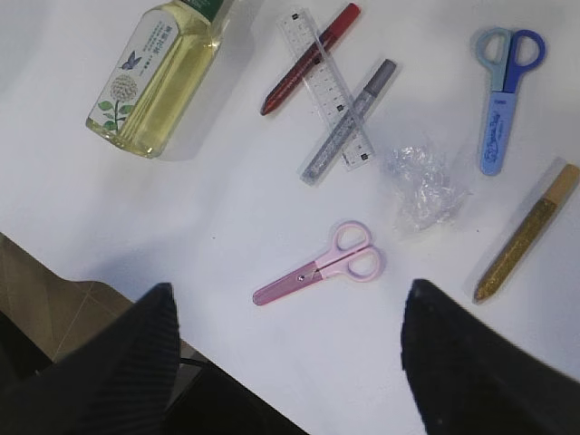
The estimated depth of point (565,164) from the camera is 35.6 cm.
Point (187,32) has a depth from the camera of 41.5 cm.
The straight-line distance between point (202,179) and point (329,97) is 15.1 cm.
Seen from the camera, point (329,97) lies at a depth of 40.7 cm.
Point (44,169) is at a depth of 51.0 cm.
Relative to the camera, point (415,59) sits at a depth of 39.9 cm.
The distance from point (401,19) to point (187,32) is 19.7 cm.
